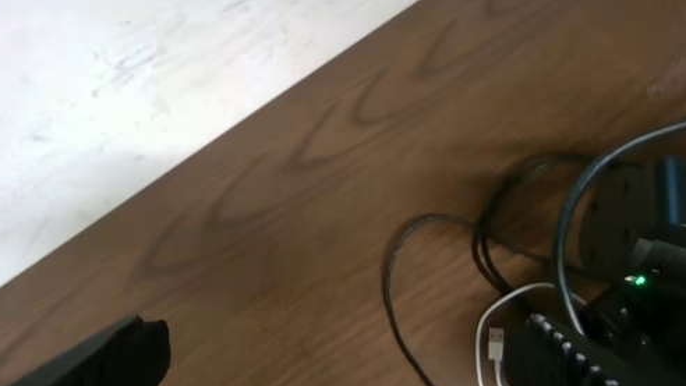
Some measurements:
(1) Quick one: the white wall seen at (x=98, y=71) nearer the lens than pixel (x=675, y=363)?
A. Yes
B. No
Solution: B
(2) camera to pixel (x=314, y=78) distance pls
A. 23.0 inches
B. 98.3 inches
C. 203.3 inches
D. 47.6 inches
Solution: A
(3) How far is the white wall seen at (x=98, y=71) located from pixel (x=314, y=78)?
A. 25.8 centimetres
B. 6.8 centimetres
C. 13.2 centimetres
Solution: A
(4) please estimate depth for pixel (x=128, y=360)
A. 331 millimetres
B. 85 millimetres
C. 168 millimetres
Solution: B
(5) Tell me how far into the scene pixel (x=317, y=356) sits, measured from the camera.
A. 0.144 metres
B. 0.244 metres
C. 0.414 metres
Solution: C
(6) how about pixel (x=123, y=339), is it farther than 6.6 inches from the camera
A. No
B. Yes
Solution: A
